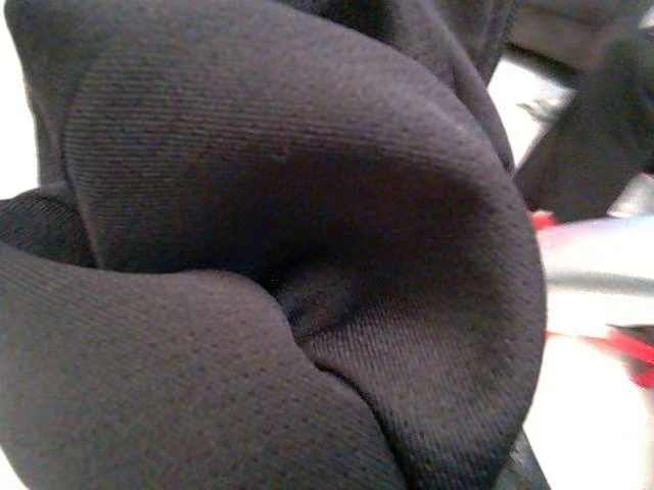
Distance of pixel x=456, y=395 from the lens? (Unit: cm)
The camera is 5.8 cm from pixel x=456, y=395.

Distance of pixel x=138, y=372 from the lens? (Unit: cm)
The camera is 6.4 cm from pixel x=138, y=372.

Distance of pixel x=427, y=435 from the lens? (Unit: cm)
The camera is 5.6 cm from pixel x=427, y=435.

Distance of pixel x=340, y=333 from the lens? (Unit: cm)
The camera is 6.4 cm from pixel x=340, y=333.

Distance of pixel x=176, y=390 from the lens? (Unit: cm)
The camera is 6.5 cm from pixel x=176, y=390.

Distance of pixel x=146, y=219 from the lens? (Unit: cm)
The camera is 6.4 cm from pixel x=146, y=219.

